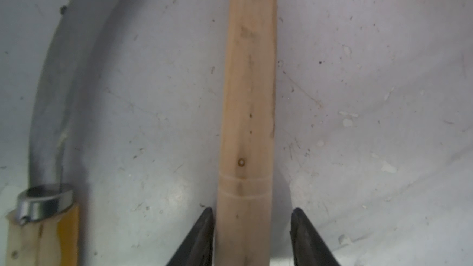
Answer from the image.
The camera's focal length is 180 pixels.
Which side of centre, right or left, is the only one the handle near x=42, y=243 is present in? left
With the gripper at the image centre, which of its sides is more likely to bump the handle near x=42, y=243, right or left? left
